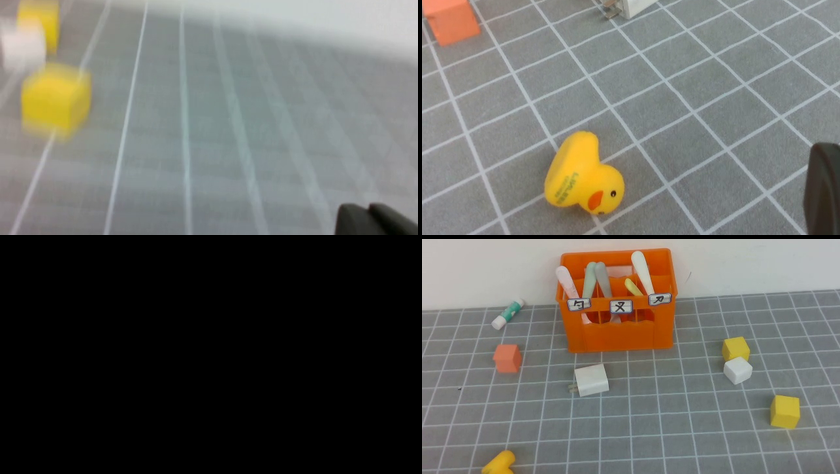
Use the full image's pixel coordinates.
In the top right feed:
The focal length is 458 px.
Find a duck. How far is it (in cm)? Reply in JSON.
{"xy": [582, 181], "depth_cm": 26.3}
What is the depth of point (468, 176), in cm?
31.1
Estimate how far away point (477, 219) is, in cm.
28.7
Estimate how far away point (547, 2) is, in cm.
45.3
